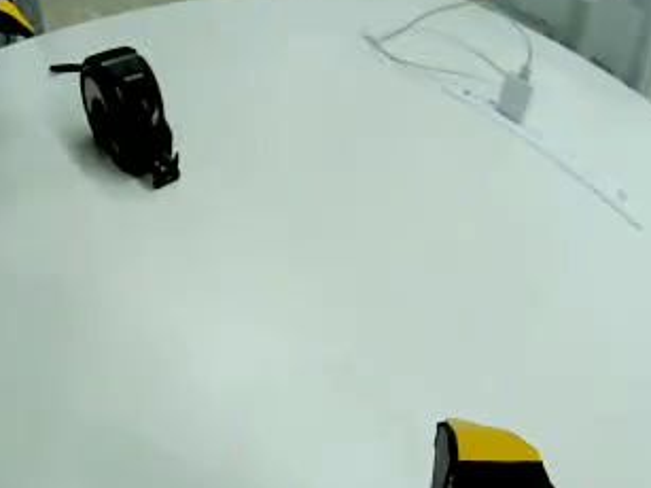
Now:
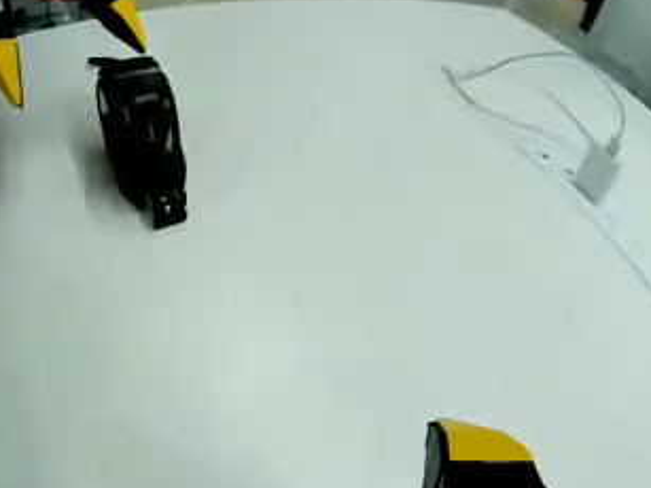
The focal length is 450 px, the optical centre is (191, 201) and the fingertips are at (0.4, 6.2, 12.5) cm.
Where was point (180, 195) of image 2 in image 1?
[172, 156]
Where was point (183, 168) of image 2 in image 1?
[169, 135]
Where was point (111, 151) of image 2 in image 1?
[98, 136]
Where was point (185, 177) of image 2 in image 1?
[172, 141]
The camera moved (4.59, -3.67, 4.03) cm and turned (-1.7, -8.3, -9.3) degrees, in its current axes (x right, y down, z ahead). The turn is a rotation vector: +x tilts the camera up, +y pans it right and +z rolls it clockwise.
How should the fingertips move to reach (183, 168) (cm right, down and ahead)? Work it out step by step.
Same point in image 1: (169, 135)
Lens distortion: small
Without the rotation = (169, 135) rotated by (1.7, 8.3, 9.3) degrees = (246, 124)
Parallax in x = 246 - 183 = 63 px
Pixels from centre = 246 - 191 = 55 px
Depth = (focal length × move right - pixels from centre × move ahead) / parallax = (450 × 4.59 - 55 × 4.03) / 63 = (2065.5 - 221.65) / 63 = 1843.85 / 63 = 29.3 cm
Right of the camera = (x - centre x) × depth / focal length = (183 - 191) × 29.3 / 450 = -0.5 cm
Down from the camera = (y - centre y) × depth / focal length = (168 - 201) × 29.3 / 450 = -2.1 cm
Offset = (right, down, depth) - fingertips = (-0.5, -2.1, 29.3) - (0.4, 6.2, 12.5) = (-0.9, -8.3, 16.8) cm
Would closing now pinch that exact spot? no
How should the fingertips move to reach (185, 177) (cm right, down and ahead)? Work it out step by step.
Same point in image 1: (172, 141)
Lens distortion: small
Without the rotation = (172, 141) rotated by (1.7, 8.3, 9.3) degrees = (248, 130)
Parallax in x = 248 - 185 = 63 px
Pixels from centre = 248 - 191 = 57 px
Depth = (focal length × move right - pixels from centre × move ahead) / parallax = (450 × 4.59 - 57 × 4.03) / 63 = (2065.5 - 229.71) / 63 = 1835.79 / 63 = 29.1 cm
Right of the camera = (x - centre x) × depth / focal length = (185 - 191) × 29.1 / 450 = -0.4 cm
Down from the camera = (y - centre y) × depth / focal length = (177 - 201) × 29.1 / 450 = -1.6 cm
Offset = (right, down, depth) - fingertips = (-0.4, -1.6, 29.1) - (0.4, 6.2, 12.5) = (-0.8, -7.8, 16.6) cm
Would closing now pinch that exact spot? no
